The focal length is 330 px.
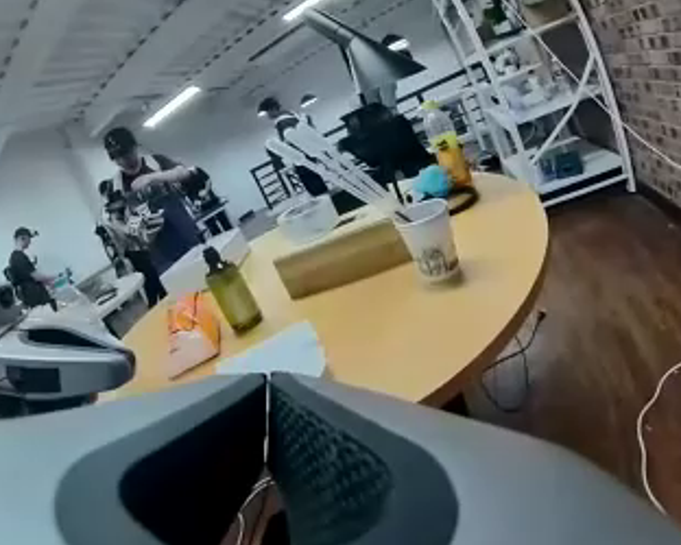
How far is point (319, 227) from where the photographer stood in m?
0.59

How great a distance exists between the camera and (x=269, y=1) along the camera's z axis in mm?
3263

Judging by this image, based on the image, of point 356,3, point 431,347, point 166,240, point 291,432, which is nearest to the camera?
point 291,432

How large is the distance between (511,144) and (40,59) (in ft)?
14.88

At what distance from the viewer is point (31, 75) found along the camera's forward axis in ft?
6.36

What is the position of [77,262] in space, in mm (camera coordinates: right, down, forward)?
(-3643, -11, 3711)

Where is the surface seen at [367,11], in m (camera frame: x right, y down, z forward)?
(0.555, -3.659, 3.861)

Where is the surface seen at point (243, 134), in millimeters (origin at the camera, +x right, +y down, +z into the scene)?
(-1338, -1957, 4222)

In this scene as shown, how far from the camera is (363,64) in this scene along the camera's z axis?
60.4cm

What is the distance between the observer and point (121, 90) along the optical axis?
3352 mm

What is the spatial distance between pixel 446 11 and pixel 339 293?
265.2 centimetres

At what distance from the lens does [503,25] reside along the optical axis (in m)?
1.58

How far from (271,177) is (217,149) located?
0.98 meters

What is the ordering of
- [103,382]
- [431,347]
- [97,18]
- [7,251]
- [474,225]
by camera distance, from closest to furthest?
[103,382], [431,347], [474,225], [97,18], [7,251]

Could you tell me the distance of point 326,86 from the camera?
4055 mm

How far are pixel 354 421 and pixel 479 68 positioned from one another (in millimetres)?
3862

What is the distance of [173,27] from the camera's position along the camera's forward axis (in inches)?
108.26

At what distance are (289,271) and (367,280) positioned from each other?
0.14m

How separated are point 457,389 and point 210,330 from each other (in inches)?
15.64

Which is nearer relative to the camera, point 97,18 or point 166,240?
point 166,240

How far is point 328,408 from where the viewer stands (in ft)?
0.27

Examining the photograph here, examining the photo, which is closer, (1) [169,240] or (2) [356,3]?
(1) [169,240]

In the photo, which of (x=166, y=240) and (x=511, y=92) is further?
(x=511, y=92)
